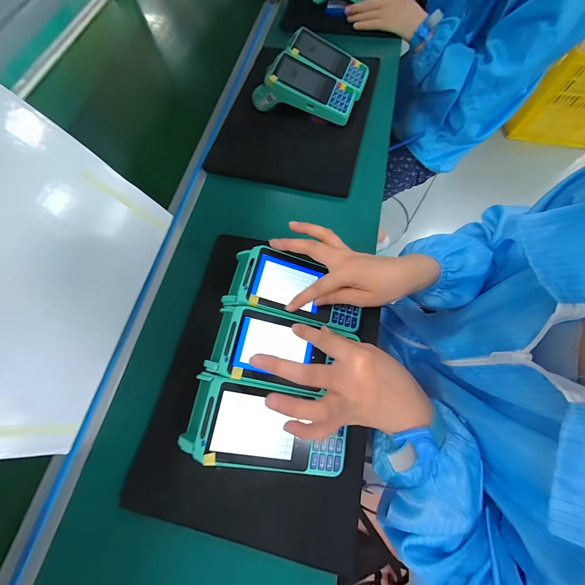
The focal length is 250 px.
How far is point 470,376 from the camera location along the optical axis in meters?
0.26

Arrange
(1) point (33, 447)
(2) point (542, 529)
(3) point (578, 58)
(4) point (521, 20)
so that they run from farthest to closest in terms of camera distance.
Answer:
(3) point (578, 58) → (4) point (521, 20) → (1) point (33, 447) → (2) point (542, 529)

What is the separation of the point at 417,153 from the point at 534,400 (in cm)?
71.8

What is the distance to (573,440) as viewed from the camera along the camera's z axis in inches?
5.63

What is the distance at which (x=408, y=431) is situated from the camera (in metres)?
0.22

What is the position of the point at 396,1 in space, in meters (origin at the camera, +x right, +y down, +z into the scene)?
(0.203, -0.565, 0.484)

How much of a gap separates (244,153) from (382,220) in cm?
95.1

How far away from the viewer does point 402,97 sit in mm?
691

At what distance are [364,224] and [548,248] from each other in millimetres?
221

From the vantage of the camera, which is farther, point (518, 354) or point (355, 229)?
point (355, 229)

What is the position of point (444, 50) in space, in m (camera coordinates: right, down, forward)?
(0.303, -0.481, 0.495)

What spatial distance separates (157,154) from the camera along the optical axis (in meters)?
1.11

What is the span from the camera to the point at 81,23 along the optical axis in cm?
59.6

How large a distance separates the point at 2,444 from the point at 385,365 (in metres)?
0.37

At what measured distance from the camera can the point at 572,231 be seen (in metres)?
0.18

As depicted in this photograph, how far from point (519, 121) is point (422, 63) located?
101.9cm

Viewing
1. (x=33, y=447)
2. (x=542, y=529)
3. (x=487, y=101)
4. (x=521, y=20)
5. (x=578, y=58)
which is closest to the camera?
(x=542, y=529)

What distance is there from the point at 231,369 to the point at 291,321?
8.0 cm

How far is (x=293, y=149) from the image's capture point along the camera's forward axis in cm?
46.0

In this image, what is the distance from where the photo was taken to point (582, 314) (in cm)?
16.6

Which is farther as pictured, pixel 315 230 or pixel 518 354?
pixel 315 230

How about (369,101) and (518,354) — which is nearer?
(518,354)

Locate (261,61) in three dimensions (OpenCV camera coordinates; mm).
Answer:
(-65, -488, 526)
